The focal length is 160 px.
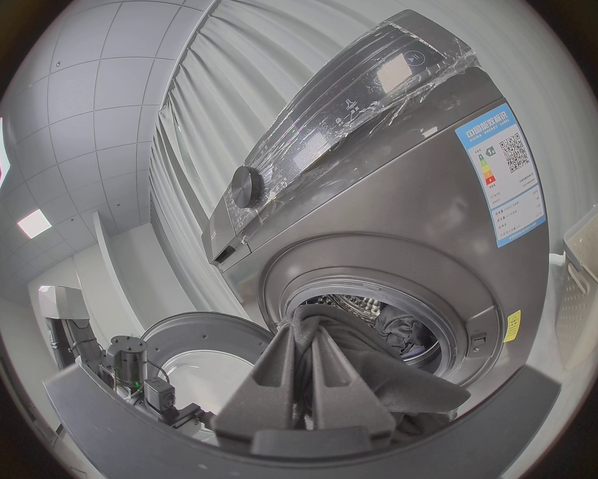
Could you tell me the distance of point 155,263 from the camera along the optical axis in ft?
9.67

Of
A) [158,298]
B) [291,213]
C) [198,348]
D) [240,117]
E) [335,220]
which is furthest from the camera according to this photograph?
[158,298]

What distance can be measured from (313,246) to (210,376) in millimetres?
383

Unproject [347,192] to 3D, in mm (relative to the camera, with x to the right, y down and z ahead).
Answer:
(48, -46, 153)

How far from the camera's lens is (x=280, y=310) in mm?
335

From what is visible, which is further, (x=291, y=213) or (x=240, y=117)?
(x=240, y=117)

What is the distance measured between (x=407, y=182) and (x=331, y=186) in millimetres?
72

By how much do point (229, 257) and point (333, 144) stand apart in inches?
12.13

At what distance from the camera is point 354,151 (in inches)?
5.23

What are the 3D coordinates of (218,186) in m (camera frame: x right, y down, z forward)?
(-0.628, -0.413, 1.146)

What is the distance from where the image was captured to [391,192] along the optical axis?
131 millimetres

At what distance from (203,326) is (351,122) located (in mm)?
432

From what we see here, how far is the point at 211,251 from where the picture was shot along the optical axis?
1.233ft

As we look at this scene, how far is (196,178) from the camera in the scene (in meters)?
1.30

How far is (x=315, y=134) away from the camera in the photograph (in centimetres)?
14.3

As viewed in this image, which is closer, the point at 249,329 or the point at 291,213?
the point at 291,213

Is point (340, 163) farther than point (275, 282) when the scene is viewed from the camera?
No

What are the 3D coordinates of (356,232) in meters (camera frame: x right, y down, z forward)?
(0.061, -0.007, 0.166)

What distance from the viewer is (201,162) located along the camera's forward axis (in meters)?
1.15

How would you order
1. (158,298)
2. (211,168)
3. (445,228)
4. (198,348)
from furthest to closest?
(158,298)
(211,168)
(198,348)
(445,228)

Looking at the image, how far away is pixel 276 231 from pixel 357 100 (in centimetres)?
18.1

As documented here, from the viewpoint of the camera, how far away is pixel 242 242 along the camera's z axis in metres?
0.28

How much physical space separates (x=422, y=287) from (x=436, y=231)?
0.07 metres
